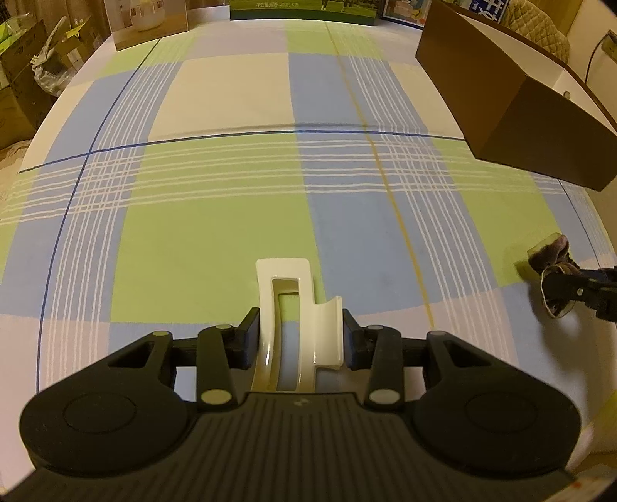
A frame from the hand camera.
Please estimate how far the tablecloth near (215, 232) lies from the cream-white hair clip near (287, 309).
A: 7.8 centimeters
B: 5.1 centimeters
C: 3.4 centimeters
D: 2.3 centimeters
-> A: 7.8 centimeters
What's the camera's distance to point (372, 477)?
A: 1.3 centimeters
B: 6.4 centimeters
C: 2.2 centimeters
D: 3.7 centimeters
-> D: 3.7 centimeters
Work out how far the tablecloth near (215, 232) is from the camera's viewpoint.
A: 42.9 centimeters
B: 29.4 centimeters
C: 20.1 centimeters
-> C: 20.1 centimeters
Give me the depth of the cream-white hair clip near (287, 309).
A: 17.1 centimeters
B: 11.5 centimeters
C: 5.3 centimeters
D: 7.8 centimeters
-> A: 17.1 centimeters
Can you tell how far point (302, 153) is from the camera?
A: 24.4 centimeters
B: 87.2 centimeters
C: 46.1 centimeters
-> A: 24.4 centimeters
